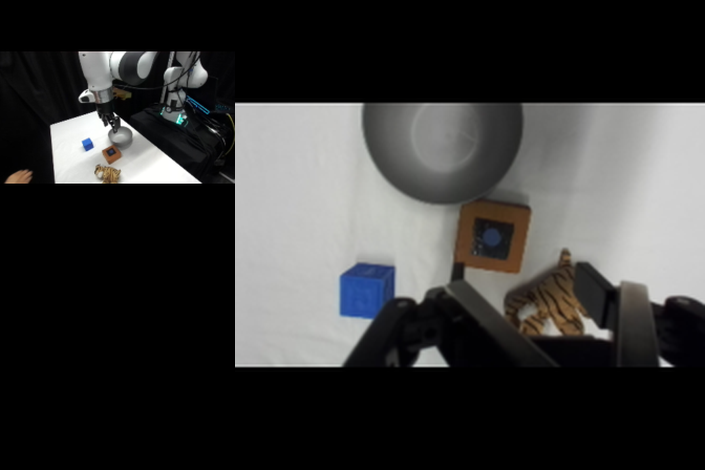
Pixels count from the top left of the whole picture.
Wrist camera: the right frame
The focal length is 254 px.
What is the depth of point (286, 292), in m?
0.385
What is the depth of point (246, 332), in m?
0.397
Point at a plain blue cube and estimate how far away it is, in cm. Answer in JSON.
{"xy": [365, 288], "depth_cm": 33.3}
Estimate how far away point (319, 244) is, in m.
0.372
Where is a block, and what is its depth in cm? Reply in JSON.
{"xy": [491, 238], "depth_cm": 33.2}
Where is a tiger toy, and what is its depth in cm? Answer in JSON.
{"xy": [550, 305], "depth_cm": 32.7}
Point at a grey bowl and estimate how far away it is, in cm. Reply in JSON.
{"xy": [443, 147], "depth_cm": 34.4}
